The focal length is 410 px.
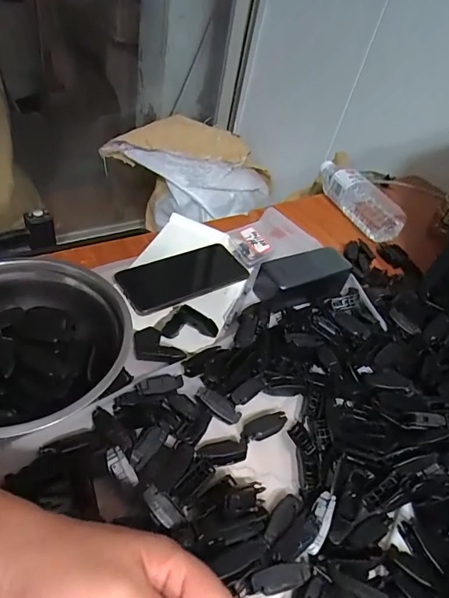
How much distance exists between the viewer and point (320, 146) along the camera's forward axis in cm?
151.3

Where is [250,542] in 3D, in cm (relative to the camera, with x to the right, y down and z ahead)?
(2.0, 18.8, 31.4)

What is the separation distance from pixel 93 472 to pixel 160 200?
100.3 centimetres

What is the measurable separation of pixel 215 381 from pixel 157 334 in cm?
9.3

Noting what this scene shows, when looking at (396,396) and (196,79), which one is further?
(196,79)

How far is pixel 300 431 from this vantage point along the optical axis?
40.7 centimetres

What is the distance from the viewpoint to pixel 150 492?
0.318 meters

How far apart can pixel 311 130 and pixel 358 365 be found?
1.234 metres

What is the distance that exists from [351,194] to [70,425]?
57.7cm

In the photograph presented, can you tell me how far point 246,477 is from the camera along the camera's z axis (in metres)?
0.378

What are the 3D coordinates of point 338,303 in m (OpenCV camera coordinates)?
(0.150, 0.007, 0.537)

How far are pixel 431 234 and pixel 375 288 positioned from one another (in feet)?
0.742

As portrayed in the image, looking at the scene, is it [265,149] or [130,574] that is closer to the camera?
[130,574]

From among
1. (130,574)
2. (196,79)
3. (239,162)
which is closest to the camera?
(130,574)

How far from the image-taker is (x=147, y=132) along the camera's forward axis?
1.145 m

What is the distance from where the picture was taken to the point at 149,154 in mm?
1037

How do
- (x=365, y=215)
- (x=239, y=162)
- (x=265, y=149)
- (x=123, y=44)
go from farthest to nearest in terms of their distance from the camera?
(x=123, y=44) > (x=265, y=149) > (x=239, y=162) > (x=365, y=215)

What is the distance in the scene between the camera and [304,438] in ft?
1.300

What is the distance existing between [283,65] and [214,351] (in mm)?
1090

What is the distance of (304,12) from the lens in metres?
1.151

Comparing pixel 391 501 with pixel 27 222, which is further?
pixel 27 222

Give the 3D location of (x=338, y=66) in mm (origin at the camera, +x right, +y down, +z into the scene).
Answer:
(376, -768, 1346)

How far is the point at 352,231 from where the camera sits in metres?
0.719
